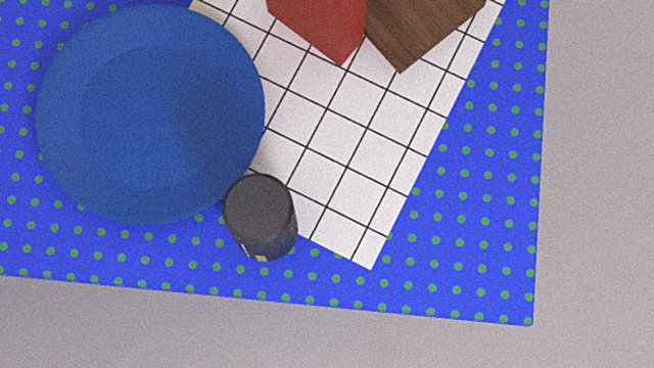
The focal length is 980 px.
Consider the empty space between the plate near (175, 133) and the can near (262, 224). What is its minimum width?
2 centimeters

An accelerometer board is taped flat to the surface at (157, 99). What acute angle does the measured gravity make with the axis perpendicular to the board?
0°

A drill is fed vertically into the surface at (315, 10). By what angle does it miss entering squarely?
90°

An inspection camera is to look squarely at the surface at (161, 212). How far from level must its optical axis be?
70°

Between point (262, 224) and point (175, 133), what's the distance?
20 centimeters

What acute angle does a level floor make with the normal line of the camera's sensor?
77°

